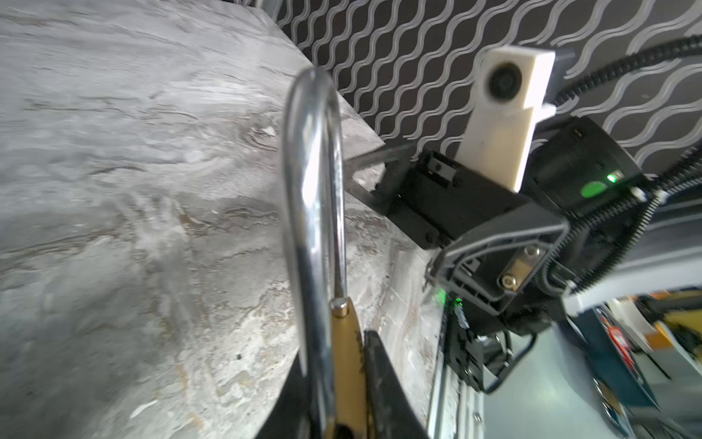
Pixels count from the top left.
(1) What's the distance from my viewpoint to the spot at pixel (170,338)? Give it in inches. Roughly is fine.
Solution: It's about 8 inches away.
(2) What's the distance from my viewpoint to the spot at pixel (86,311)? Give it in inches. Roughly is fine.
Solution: It's about 7 inches away.
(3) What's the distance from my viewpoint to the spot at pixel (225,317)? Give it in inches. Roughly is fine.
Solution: It's about 9 inches away.
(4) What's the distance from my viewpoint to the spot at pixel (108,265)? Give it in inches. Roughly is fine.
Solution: It's about 8 inches away.
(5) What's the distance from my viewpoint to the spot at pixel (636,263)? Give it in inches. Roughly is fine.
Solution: It's about 11 inches away.
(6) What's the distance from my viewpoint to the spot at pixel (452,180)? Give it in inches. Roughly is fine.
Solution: It's about 7 inches away.
